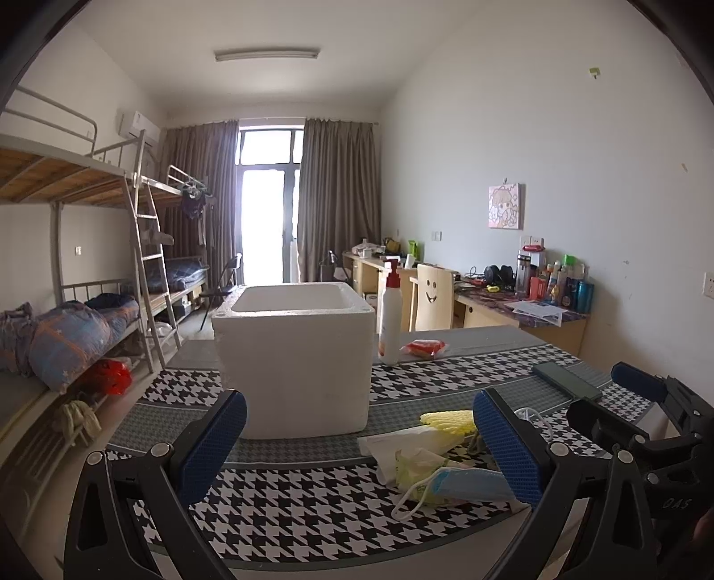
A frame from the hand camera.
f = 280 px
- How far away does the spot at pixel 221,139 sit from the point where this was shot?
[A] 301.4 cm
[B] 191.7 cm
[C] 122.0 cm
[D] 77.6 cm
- [A] 301.4 cm
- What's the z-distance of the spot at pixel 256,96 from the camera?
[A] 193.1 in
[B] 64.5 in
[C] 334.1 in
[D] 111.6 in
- [D] 111.6 in
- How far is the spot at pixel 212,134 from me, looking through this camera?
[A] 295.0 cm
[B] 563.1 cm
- [A] 295.0 cm
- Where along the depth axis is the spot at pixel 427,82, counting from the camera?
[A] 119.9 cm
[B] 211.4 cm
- [B] 211.4 cm
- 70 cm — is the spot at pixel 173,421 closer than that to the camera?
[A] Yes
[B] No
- [A] Yes
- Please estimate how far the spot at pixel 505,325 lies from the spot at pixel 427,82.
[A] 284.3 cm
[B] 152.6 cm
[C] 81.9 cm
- [A] 284.3 cm
